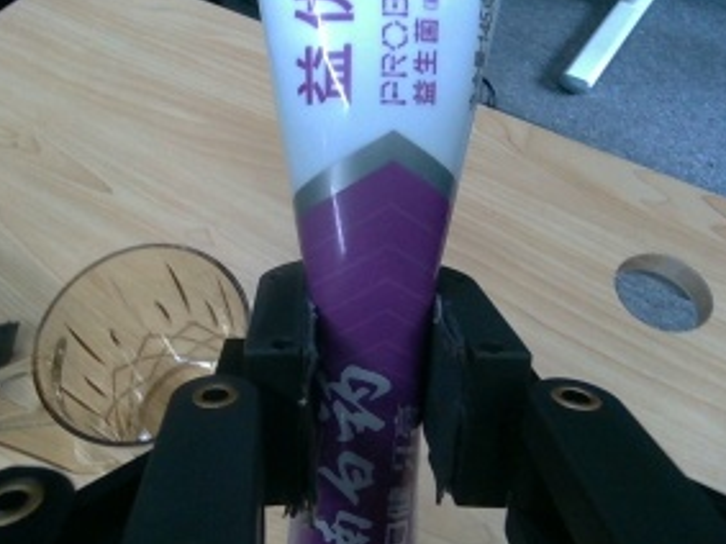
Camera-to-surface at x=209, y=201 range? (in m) 0.347 metres
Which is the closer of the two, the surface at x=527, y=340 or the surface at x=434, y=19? The surface at x=434, y=19
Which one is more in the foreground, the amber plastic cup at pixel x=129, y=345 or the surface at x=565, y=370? The amber plastic cup at pixel x=129, y=345
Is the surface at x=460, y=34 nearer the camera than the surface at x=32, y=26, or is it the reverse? The surface at x=460, y=34
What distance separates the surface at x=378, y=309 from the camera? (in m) 0.087 metres
